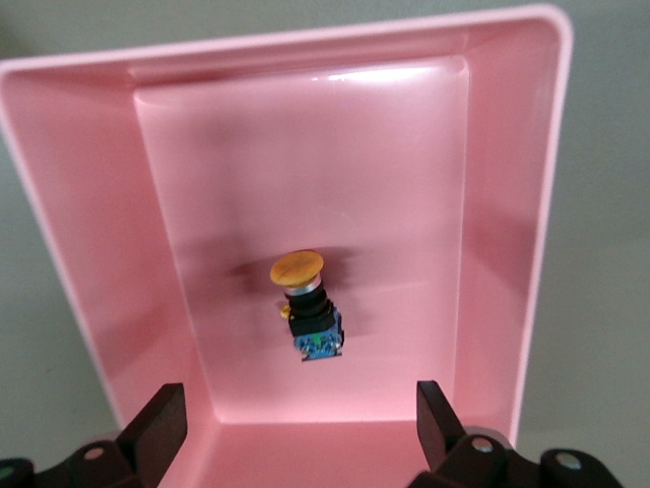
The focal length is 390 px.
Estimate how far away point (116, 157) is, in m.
0.25
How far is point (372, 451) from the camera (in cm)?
34.2
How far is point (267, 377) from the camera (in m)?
0.36
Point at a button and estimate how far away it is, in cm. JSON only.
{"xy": [305, 305], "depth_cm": 28.7}
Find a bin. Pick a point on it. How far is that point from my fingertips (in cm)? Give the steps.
Where the fingertips would meet: pixel (301, 388), depth ≈ 16.4 cm
Bin: pixel (90, 253), depth ≈ 22.9 cm
Forward = object depth - fingertip depth = 22.9 - 16.4 = 6.5 cm
Right of the fingertips ≈ -12.8 cm
Down from the fingertips ≈ -5.5 cm
Straight-line distance = sqrt(forward^2 + right^2 + down^2) = sqrt(6.5^2 + (-12.8)^2 + (-5.5)^2) = 15.4 cm
